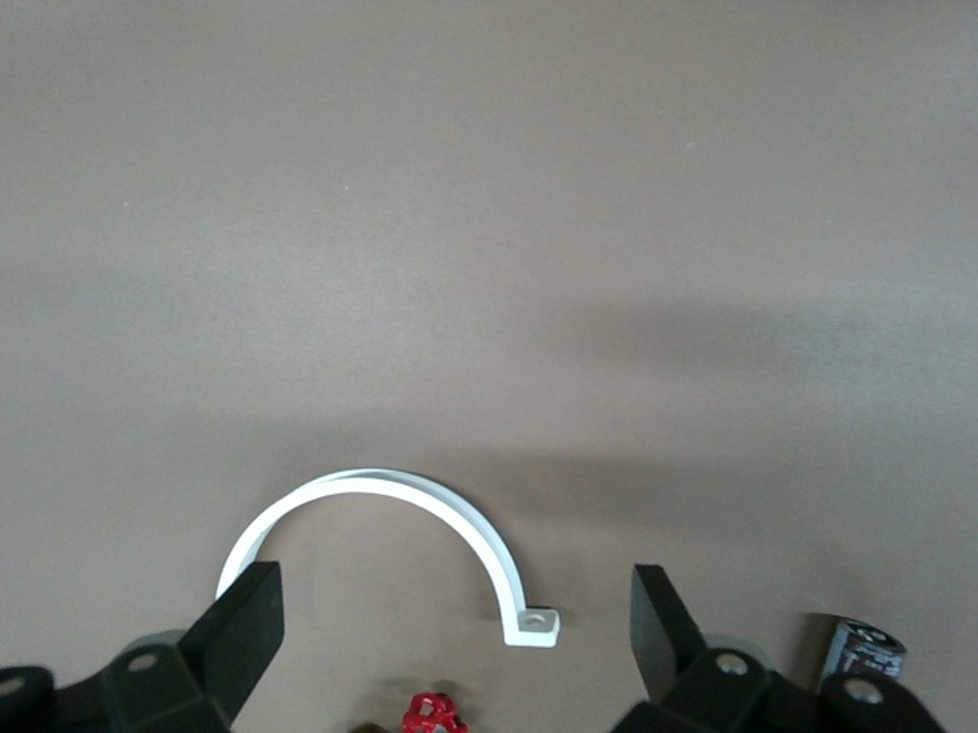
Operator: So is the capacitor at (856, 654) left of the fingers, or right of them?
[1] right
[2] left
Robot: 1
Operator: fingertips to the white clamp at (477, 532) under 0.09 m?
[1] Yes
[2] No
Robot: 2
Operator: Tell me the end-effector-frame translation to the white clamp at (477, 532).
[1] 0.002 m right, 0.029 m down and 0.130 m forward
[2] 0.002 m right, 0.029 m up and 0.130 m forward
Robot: 1
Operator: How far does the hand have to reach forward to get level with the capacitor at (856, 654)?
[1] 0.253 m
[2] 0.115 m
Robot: 2
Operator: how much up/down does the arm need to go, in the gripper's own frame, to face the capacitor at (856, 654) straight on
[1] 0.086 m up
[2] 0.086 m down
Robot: 2
